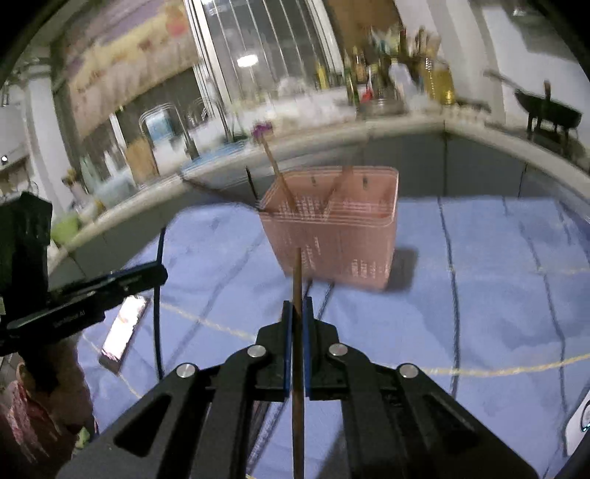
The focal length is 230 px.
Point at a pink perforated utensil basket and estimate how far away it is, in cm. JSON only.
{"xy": [345, 221], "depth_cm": 22.8}
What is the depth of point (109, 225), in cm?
72.4
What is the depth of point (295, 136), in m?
0.676
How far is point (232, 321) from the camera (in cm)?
28.5
